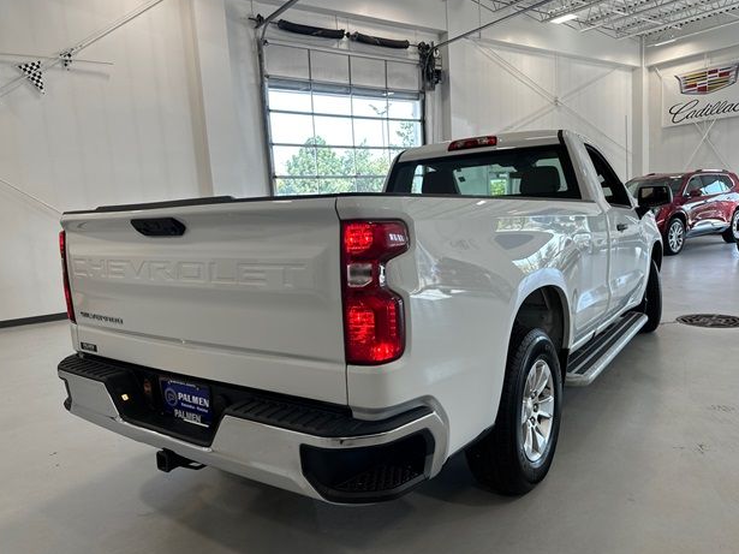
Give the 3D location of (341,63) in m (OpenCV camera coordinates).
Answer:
(-0.55, -4.30, 10.29)

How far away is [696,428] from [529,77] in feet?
42.4

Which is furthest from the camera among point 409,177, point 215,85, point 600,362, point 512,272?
point 215,85

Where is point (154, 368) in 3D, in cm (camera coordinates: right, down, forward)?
(-81, 34, 193)

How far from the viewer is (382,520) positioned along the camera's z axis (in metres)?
2.09

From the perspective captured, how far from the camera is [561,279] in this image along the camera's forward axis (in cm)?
240

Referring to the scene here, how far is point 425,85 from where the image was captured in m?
11.5

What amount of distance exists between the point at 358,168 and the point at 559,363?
8939mm

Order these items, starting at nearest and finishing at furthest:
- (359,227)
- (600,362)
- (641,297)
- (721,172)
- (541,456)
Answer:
1. (359,227)
2. (541,456)
3. (600,362)
4. (641,297)
5. (721,172)

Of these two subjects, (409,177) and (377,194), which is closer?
(377,194)

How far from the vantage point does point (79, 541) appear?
2.10 meters

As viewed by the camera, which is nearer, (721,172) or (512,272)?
(512,272)

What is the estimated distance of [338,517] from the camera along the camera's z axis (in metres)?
2.13

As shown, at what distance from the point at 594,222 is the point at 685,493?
1.40 m

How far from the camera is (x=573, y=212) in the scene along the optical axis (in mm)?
2559

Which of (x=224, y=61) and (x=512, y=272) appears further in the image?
(x=224, y=61)

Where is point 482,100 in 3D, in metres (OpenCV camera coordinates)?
(2.79, -4.36, 12.60)

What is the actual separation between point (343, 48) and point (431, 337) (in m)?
9.98

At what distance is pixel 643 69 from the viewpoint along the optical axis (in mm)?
16600

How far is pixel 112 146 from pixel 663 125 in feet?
53.7

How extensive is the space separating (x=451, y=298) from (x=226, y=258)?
2.37 ft

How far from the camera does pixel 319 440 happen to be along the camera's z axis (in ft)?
4.52

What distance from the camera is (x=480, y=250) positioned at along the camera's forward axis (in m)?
1.76
